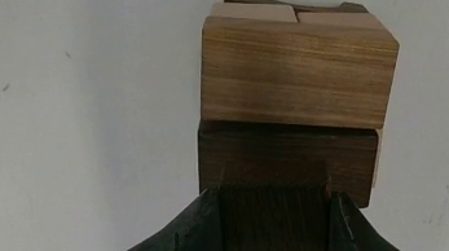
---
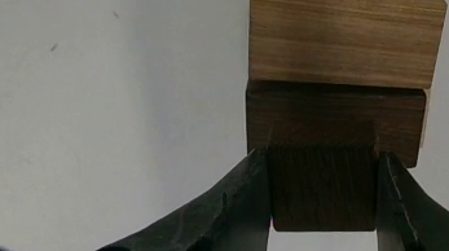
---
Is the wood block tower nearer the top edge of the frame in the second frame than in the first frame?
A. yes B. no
A. yes
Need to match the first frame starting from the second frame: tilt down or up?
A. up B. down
A. up
